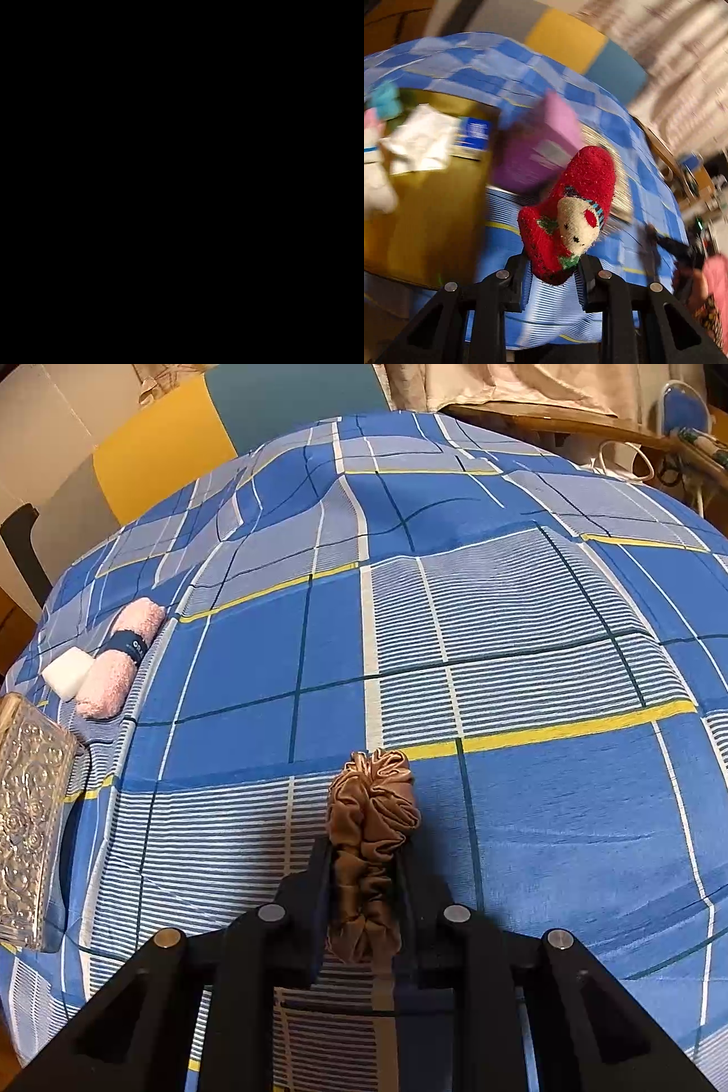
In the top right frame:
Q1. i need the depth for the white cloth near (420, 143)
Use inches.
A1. 7.1

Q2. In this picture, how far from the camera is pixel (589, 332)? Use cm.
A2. 19.0

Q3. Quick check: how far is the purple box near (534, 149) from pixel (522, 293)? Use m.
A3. 0.147

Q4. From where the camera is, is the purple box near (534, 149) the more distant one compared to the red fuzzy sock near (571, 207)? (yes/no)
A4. Yes.

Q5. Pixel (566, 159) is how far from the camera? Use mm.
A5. 195

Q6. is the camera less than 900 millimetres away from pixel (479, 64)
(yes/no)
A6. Yes.

